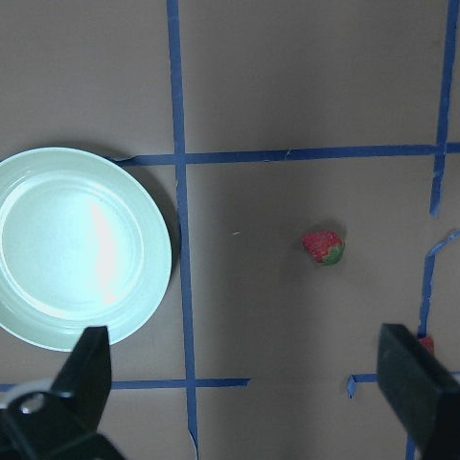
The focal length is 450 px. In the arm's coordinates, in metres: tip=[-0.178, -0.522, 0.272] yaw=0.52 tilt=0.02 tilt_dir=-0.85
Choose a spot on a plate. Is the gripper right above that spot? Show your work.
Plate: pixel (65, 248)
Going straight down, the gripper lands at: (228, 204)
Gap right in the picture ≈ -0.156 m
Gap up in the picture ≈ -0.041 m
Picture right, in the arm's axes = (cos(yaw), sin(yaw)) = (cos(0.52), sin(0.52)) = (0.868, 0.497)
Picture up, in the arm's axes = (-sin(yaw), cos(yaw)) = (-0.497, 0.868)
Move = gap right * picture right + gap up * picture up = -0.156 * (0.868, 0.497) + (-0.041) * (-0.497, 0.868) = (-0.115, -0.113) m
New position = tip + move = (-0.178, -0.522) + (-0.115, -0.113) = (-0.293, -0.635) m
Distance to move = sqrt((-0.115)^2 + (-0.113)^2) = 0.161 m
Lined up (within 0.02 m)? 0.161 >= 0.02, so no
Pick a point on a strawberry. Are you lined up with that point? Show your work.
Strawberry: pixel (323, 244)
Going straight down, the gripper lands at: (228, 204)
Gap right in the picture ≈ 0.086 m
Gap up in the picture ≈ -0.035 m
Picture right, in the arm's axes = (cos(yaw), sin(yaw)) = (cos(0.52), sin(0.52)) = (0.868, 0.497)
Picture up, in the arm's axes = (-sin(yaw), cos(yaw)) = (-0.497, 0.868)
Move = gap right * picture right + gap up * picture up = 0.086 * (0.868, 0.497) + (-0.035) * (-0.497, 0.868) = (0.092, 0.012) m
New position = tip + move = (-0.178, -0.522) + (0.092, 0.012) = (-0.086, -0.510) m
Distance to move = sqrt(0.092^2 + 0.012^2) = 0.093 m
Lined up (within 0.02 m)? 0.093 >= 0.02, so no
